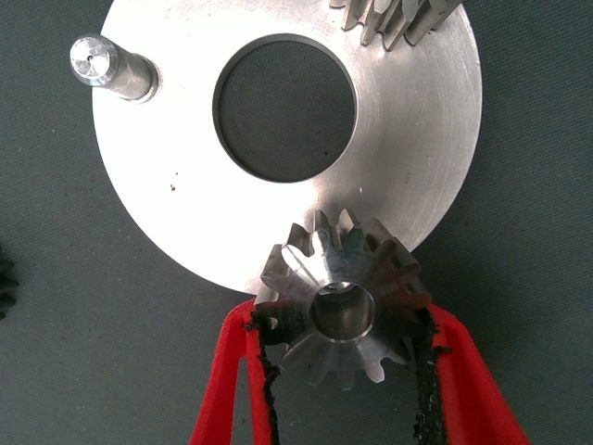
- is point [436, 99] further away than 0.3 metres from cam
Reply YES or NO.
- NO
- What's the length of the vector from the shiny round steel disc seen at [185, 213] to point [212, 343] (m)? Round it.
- Around 0.05 metres.
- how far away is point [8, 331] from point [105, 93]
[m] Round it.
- Estimated: 0.11 metres.
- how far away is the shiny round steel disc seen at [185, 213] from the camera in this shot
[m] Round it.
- 0.13 metres or so.
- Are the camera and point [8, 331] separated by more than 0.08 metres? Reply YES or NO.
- YES
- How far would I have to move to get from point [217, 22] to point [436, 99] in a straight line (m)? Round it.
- Estimated: 0.08 metres.
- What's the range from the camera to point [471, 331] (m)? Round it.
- 0.15 metres from the camera.
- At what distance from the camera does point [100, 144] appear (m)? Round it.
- 0.13 metres from the camera.
